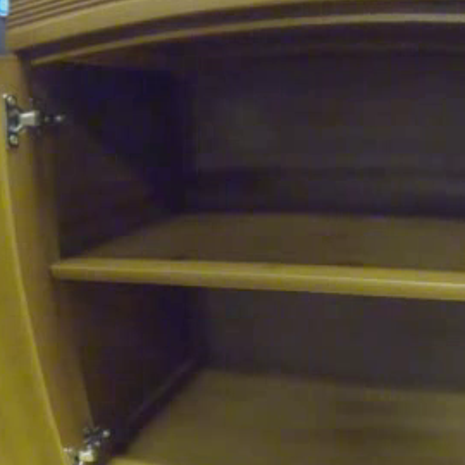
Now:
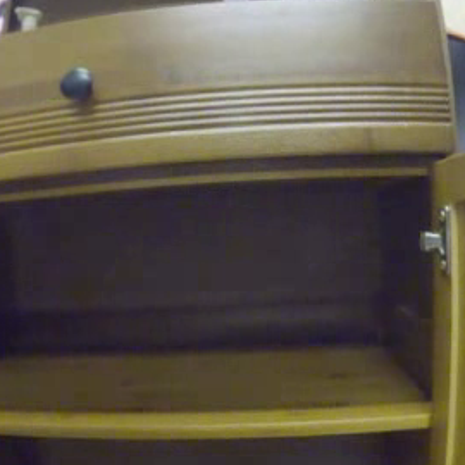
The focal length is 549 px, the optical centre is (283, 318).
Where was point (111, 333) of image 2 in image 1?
[302, 201]
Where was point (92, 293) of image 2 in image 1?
[285, 159]
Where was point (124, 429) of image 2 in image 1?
[342, 284]
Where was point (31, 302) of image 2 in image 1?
[218, 166]
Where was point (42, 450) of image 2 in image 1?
[213, 322]
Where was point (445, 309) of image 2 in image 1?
out of view
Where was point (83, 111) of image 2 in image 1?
out of view
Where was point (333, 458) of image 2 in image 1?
out of view
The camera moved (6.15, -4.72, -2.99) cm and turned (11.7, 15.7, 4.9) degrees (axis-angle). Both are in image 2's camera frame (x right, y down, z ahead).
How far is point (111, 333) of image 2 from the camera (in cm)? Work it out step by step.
Same point in image 1: (302, 201)
Lens distortion: too large to triangulate
Depth by eye ≈ 75.6 cm
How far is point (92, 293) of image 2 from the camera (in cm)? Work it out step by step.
Same point in image 1: (285, 159)
Lens distortion: too large to triangulate
Depth by eye ≈ 74.8 cm
